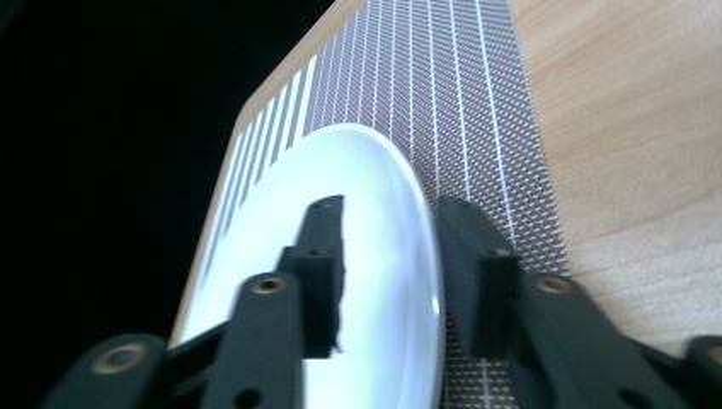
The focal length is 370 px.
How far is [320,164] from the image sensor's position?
0.182 m

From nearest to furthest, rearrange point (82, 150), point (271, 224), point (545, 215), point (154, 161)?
1. point (545, 215)
2. point (271, 224)
3. point (82, 150)
4. point (154, 161)

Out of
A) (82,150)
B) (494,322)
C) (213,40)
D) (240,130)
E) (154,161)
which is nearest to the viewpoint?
(494,322)

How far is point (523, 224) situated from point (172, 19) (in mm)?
1166

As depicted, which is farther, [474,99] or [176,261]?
[176,261]

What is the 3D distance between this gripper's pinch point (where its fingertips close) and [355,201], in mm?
51

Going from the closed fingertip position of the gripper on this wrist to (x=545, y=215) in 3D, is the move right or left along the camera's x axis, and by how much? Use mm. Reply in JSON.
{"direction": "right", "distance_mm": 41}

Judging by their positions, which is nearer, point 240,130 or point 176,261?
point 240,130

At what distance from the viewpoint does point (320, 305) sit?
0.076 meters

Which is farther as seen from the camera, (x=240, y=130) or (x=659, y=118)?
(x=240, y=130)

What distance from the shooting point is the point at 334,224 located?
0.088m

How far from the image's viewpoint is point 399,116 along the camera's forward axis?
17.0cm

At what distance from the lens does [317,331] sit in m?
0.078

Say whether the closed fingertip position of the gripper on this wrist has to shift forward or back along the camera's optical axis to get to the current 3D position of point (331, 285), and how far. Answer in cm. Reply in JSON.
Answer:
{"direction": "back", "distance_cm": 3.7}

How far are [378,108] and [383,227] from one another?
8.3 cm

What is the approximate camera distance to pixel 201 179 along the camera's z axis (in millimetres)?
1002

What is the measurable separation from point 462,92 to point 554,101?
40mm

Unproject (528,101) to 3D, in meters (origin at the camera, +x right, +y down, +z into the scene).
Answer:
(0.053, -0.032, 0.117)

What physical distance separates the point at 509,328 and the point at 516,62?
0.095m

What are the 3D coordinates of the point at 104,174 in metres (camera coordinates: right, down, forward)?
(-0.610, -0.070, 0.876)

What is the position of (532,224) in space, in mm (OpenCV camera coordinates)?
(47, 5, 101)

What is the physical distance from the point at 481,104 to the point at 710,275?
0.272 ft

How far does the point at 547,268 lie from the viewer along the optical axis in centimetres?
9.3

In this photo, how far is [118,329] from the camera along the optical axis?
0.853 m

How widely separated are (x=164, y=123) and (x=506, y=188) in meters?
1.040

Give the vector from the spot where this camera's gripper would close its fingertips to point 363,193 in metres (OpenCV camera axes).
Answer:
(-0.007, -0.011, 0.043)

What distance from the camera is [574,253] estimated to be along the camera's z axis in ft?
0.295
